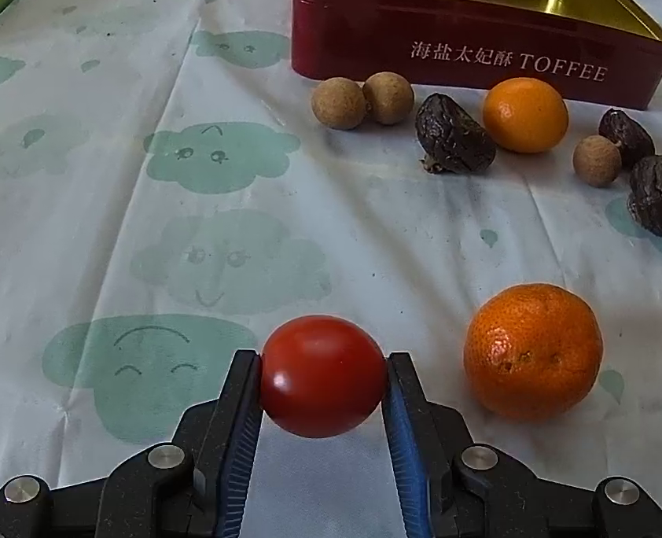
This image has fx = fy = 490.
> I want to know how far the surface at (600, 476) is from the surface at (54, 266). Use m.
0.203 meters
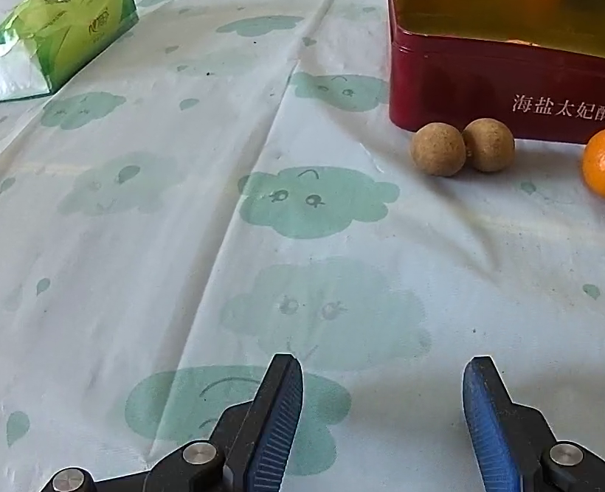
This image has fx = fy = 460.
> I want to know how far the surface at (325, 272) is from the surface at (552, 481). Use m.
0.110 meters
